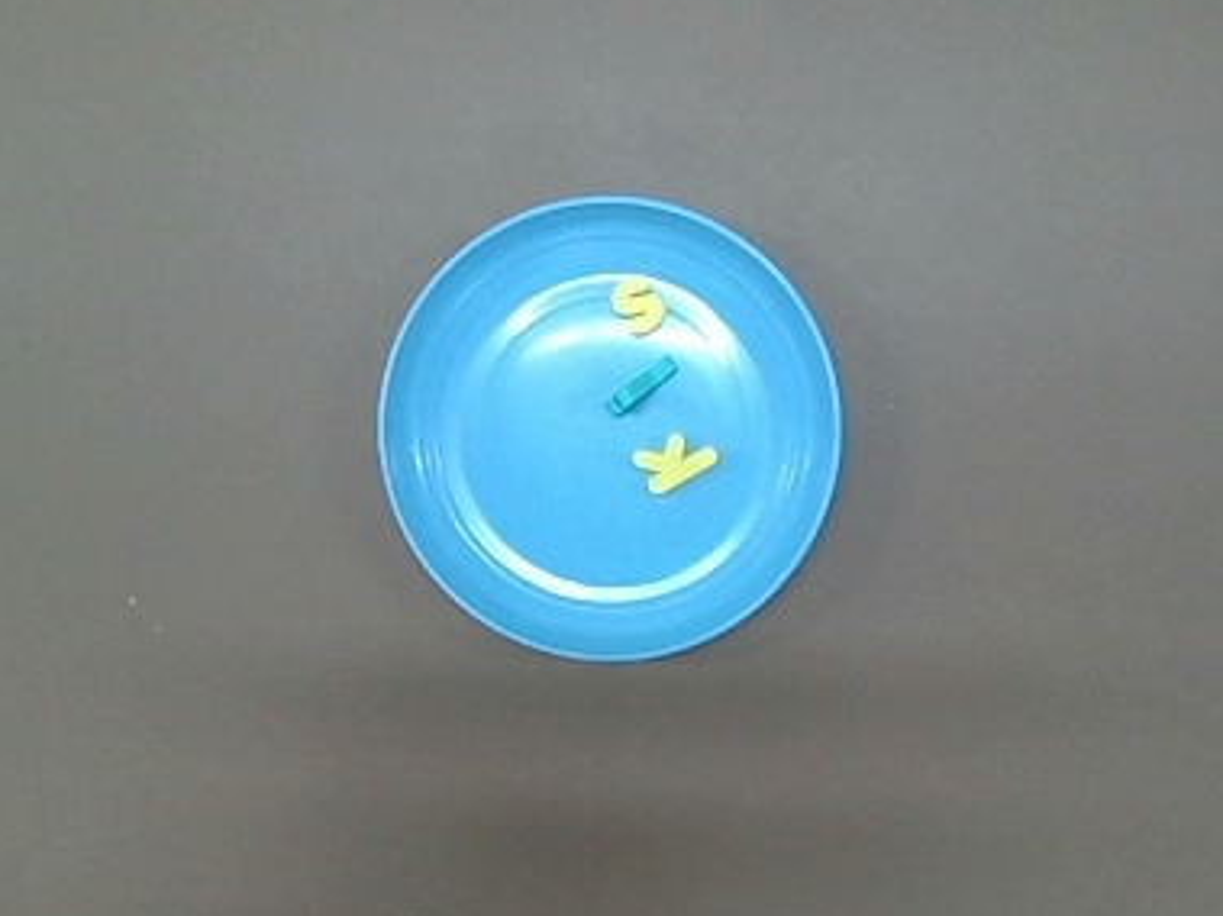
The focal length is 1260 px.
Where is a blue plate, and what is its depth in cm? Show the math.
Position in the image: (514, 427)
Opposite edges: (379, 428), (840, 428)
Span in pixels = 840 - 379 = 461 px
Actual span: about 19.8 cm
Depth = focal length * actual span / span in pixels = 1260 * 19.8 / 461 = 54.1 cm
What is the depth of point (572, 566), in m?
0.56
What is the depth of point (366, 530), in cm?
56.7
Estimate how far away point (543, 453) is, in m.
0.55
